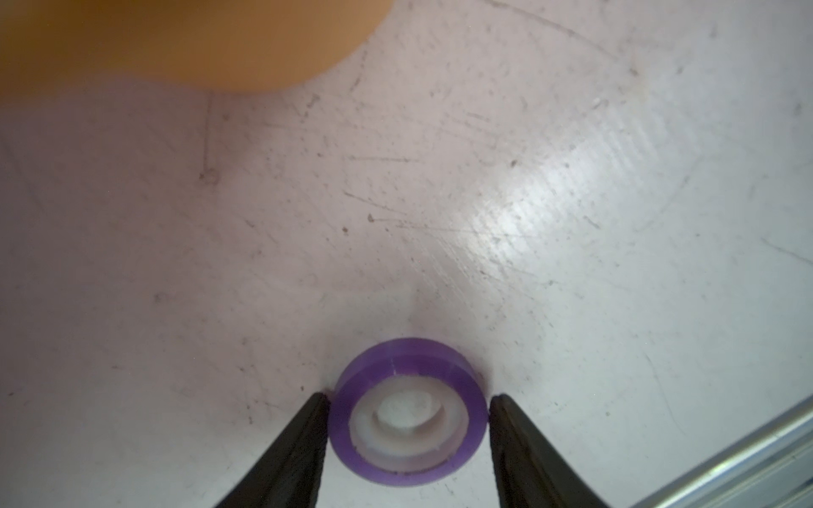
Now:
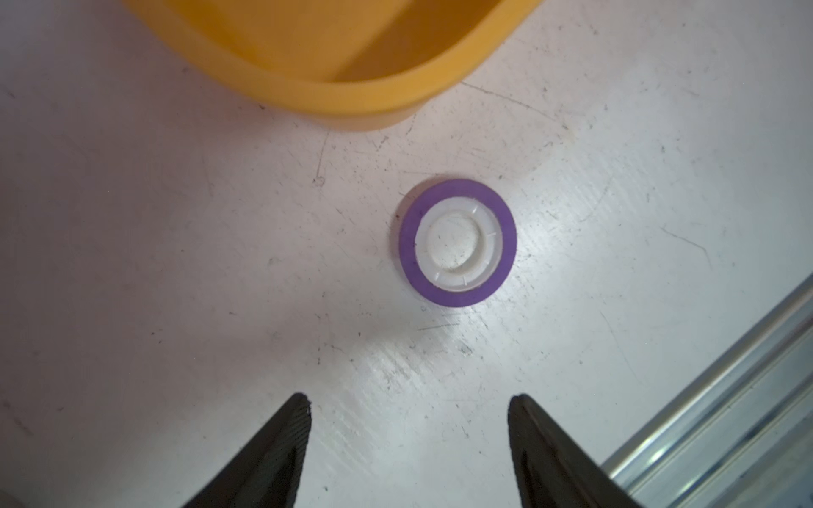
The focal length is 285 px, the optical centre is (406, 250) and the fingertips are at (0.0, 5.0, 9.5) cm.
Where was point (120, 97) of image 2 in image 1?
out of view
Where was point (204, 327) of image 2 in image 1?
[81, 384]
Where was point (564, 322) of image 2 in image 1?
[592, 368]
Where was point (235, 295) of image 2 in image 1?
[114, 344]
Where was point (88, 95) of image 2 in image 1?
out of view
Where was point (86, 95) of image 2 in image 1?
out of view
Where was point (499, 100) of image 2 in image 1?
[519, 20]
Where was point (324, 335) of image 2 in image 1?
[253, 391]
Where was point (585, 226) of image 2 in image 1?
[642, 239]
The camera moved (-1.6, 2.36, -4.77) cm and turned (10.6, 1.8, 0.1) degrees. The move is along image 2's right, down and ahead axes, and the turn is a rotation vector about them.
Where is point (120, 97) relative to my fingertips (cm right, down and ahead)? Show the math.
In image 1: out of view, so can't triangulate
Depth by eye ≈ 11.0 cm
Right of the camera ≈ -11.1 cm
Down from the camera ≈ -5.6 cm
From the fingertips = (right, down, depth) − fingertips = (-11.1, -5.6, 11.0) − (0.0, 5.0, 9.5) = (-11.1, -10.6, 1.5) cm
Is that point where the fingertips would close? no
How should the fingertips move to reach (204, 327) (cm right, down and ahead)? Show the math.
In image 1: (81, 384)
Lens distortion: small
Corrected for the turn = (81, 384) rotated by (-10.6, -1.8, -0.1) degrees = (19, 464)
Shift in x = 19 − 204 = -185 px
Pixels from centre = 19 − 406 = -387 px
Depth = (focal length × move right − pixels from centre × move ahead) ÷ shift = (285 × (-1.6) − (-387) × (-4.77)) ÷ (-185) = (-456 − 1845.99) ÷ (-185) = -2301.99 ÷ (-185) = 12.4 cm
Right of the camera ≈ -8.8 cm
Down from the camera ≈ 3.2 cm
From the fingertips = (right, down, depth) − fingertips = (-8.8, 3.2, 12.4) − (0.0, 5.0, 9.5) = (-8.8, -1.8, 2.9) cm
Is that point where the fingertips would close? no
